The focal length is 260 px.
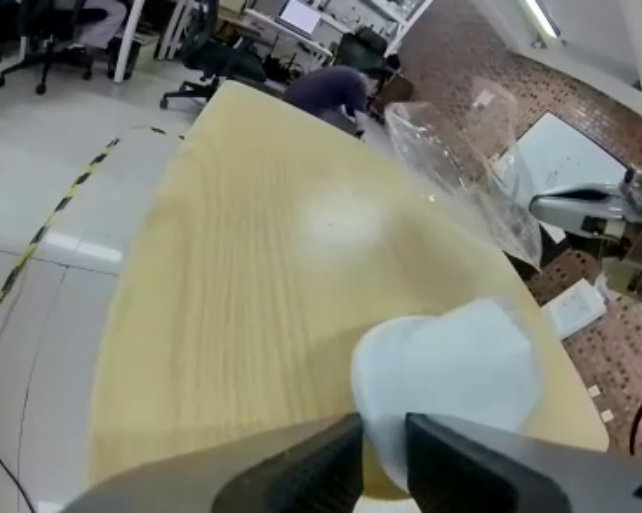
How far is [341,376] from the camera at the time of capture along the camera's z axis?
0.13 m

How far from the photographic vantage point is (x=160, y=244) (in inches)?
5.26

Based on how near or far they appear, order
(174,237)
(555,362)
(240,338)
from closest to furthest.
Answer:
(240,338) → (174,237) → (555,362)

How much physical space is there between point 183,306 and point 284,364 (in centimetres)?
5.3

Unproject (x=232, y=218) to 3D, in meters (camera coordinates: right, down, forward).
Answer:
(-0.057, -0.025, 0.172)

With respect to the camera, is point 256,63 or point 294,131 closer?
point 294,131

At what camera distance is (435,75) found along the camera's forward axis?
425.8cm

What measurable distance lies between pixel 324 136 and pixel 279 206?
22.4 centimetres

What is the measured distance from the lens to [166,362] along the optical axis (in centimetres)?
9.7

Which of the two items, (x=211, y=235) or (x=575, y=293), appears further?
(x=575, y=293)

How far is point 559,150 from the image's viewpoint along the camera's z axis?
1691 millimetres

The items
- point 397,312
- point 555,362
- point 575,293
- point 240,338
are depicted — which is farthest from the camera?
point 575,293

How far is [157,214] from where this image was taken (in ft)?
0.47

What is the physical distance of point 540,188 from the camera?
180.7 cm

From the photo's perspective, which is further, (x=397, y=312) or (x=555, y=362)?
(x=555, y=362)

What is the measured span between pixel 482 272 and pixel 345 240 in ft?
0.84

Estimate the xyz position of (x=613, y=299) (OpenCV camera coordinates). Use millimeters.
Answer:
(2373, 288, 1319)

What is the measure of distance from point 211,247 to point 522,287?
0.53 metres

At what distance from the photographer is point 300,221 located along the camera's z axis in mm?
205

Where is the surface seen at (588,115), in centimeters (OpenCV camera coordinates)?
(271.6, -166.9, 176.8)

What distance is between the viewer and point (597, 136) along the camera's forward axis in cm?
167.1

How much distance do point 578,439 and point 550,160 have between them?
2583 mm

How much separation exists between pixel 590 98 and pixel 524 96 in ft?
2.96
